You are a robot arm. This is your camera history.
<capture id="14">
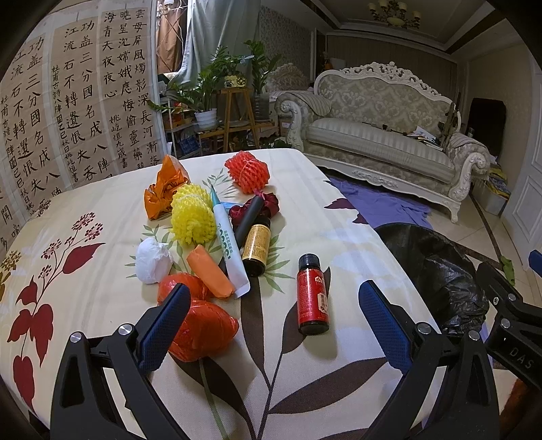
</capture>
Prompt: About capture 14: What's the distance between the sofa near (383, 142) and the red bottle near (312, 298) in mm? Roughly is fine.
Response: 1552

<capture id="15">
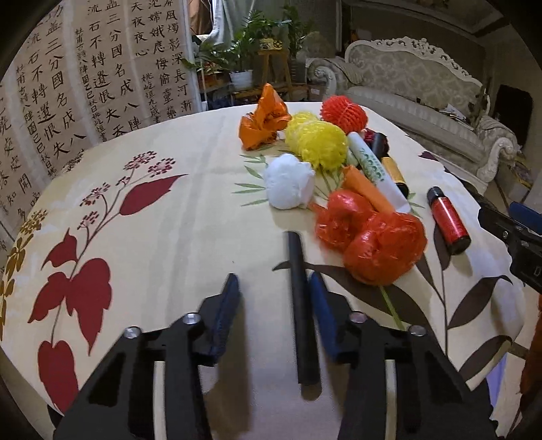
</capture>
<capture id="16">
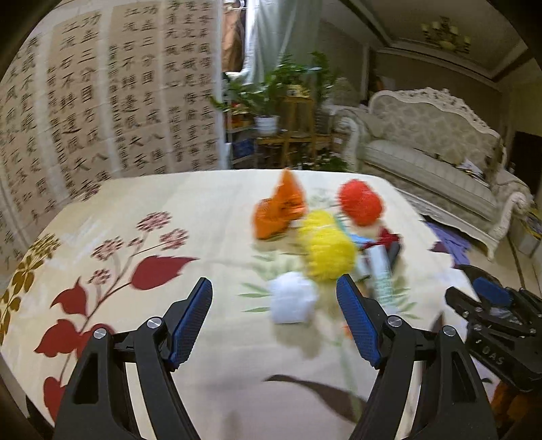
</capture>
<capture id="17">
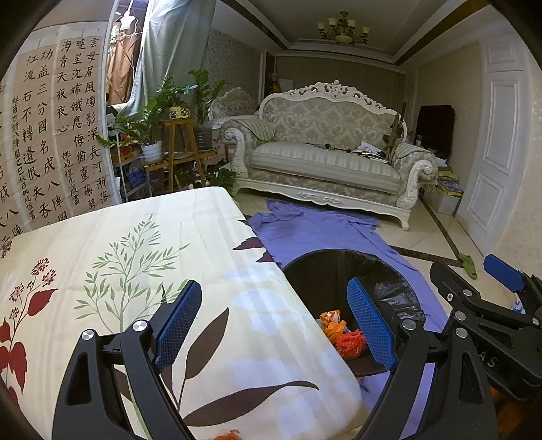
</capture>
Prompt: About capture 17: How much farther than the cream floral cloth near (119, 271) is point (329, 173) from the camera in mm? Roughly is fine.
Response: 1289

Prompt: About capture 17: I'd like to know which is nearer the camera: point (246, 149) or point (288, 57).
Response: point (246, 149)

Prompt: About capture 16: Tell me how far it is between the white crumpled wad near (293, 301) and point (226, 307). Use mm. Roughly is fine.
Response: 65

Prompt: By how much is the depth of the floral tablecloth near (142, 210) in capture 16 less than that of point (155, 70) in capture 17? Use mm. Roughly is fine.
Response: 742

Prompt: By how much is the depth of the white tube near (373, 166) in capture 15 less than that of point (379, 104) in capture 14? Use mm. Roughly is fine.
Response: 1434

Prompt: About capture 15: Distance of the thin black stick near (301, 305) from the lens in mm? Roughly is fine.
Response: 110

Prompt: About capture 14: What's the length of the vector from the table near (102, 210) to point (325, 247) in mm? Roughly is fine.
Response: 376

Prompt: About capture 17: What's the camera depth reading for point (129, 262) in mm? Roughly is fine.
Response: 255

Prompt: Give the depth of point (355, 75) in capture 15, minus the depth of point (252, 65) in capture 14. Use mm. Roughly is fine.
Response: 335

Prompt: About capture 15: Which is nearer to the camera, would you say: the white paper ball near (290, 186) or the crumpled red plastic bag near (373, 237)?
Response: crumpled red plastic bag

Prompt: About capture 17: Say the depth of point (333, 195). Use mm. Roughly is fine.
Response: 1625

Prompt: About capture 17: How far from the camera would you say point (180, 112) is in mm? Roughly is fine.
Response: 1148

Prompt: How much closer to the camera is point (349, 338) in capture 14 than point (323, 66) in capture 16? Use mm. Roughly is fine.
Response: 896

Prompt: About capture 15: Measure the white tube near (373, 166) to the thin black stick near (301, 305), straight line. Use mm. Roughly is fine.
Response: 133

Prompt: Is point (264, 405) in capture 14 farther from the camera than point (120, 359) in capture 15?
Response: yes

